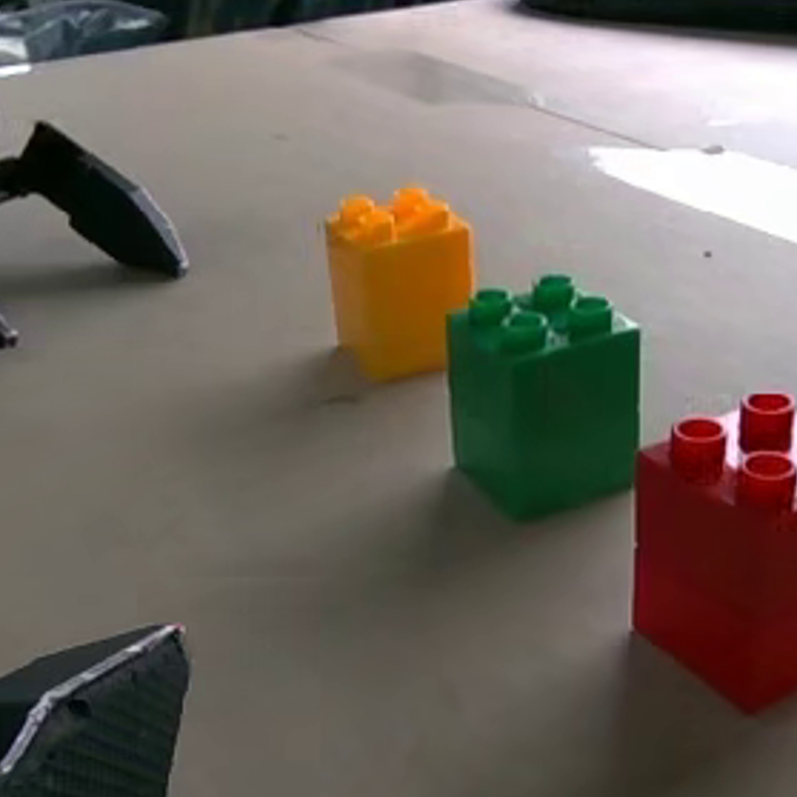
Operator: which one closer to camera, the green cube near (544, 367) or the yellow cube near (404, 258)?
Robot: the green cube
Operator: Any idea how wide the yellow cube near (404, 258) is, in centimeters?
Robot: 3.8 centimeters
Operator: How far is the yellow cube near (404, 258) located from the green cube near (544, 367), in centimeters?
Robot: 7.6 centimeters
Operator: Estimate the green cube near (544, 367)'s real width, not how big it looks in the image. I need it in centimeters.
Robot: 3.9 centimeters
